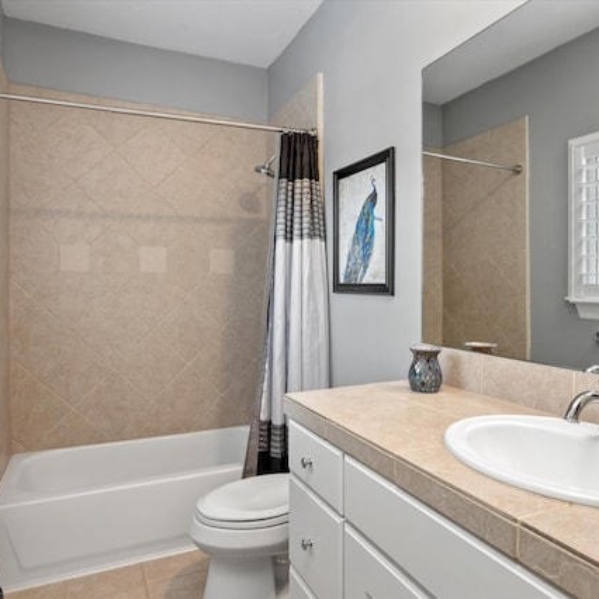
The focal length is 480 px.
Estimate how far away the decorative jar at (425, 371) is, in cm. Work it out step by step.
Edge pixels: (425, 343), (425, 393)
True size ~ 16.1 cm
Size in the image = 393 - 343 = 50 px
Distance = focal length * true size / size in the image = 480 * 16.1 / 50 = 154.6 cm
